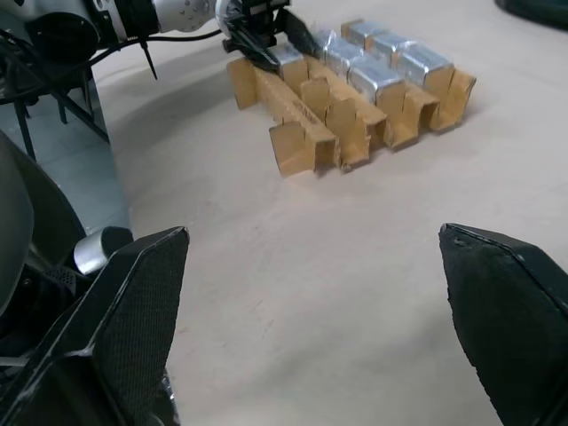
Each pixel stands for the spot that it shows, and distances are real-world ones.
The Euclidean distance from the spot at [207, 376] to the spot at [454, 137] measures 10.2 in.
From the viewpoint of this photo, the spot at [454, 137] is 11.4 in away.
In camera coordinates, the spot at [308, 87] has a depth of 12.0 in.
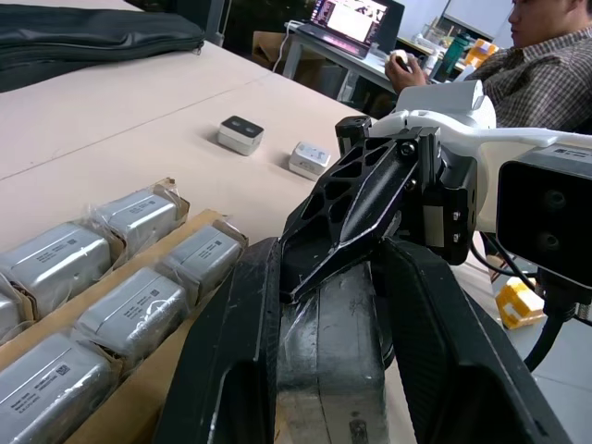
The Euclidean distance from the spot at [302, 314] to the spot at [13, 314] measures 4.8 in.
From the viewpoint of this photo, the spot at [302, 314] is 3.8 in away.
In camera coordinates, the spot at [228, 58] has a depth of 25.9 in.
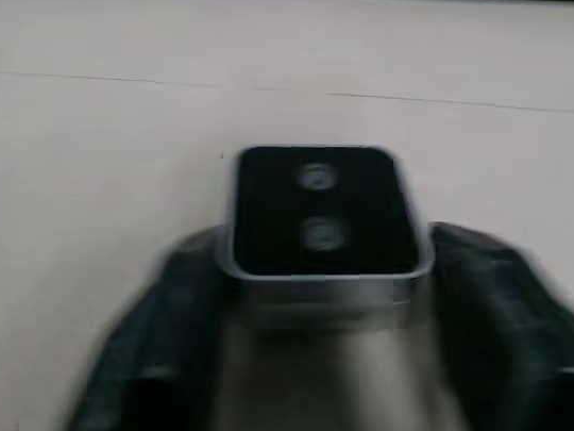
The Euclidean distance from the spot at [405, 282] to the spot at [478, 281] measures 0.6 in.
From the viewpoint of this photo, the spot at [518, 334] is 2.5 in away.
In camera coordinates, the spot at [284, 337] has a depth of 3.7 in.
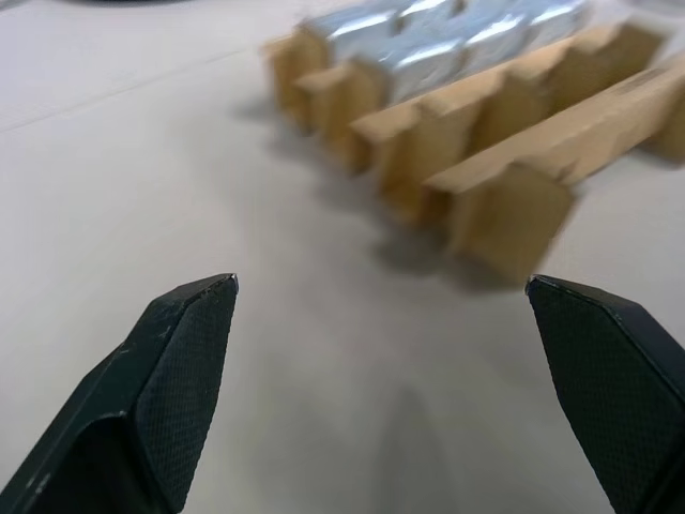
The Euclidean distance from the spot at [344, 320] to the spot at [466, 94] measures 4.4 in.
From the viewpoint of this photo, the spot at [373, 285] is 6.3 in away.
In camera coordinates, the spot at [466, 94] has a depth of 7.1 in.
